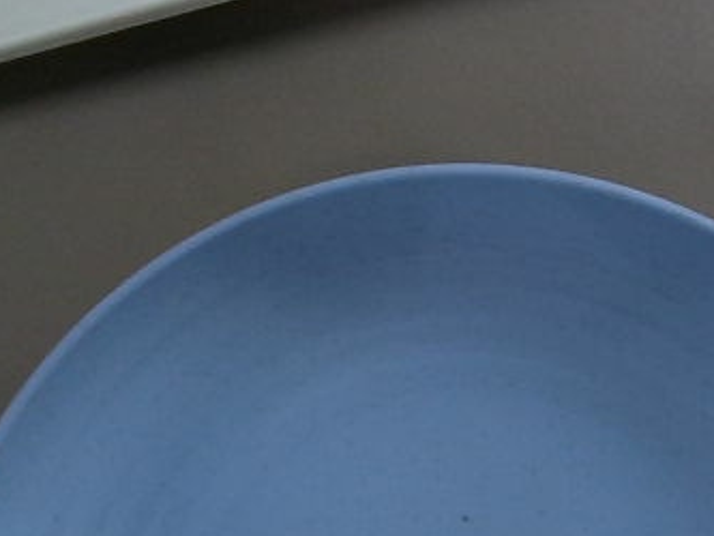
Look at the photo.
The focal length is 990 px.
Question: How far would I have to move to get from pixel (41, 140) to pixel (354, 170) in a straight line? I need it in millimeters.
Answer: 81 mm

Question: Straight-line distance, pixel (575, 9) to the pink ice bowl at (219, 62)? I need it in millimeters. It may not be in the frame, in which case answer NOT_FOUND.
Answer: NOT_FOUND

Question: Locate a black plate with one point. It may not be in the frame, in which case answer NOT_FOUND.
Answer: NOT_FOUND

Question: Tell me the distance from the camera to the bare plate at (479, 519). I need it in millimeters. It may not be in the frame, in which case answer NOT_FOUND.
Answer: 216 mm

